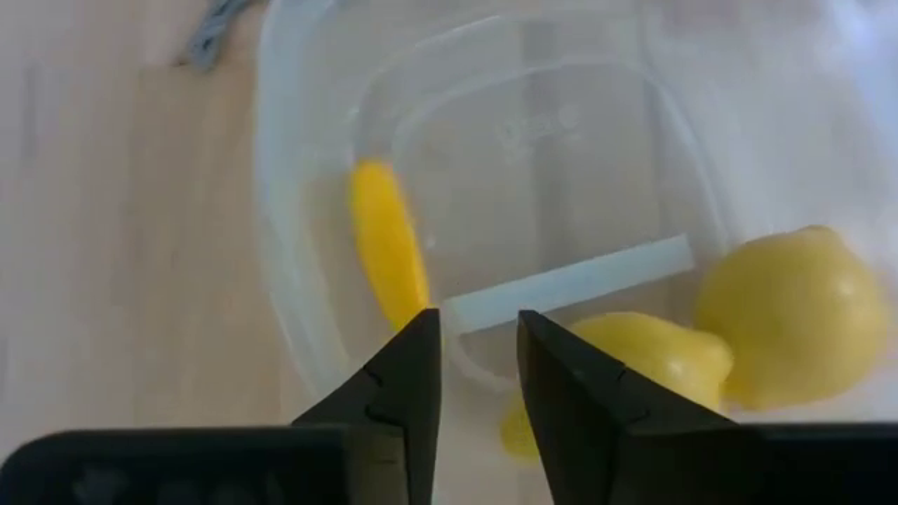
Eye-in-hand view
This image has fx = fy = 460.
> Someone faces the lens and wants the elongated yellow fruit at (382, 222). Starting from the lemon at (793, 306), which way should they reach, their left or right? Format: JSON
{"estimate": "right"}
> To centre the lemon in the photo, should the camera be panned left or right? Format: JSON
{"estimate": "right"}
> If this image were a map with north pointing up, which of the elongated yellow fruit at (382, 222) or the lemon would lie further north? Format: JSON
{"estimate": "the elongated yellow fruit"}
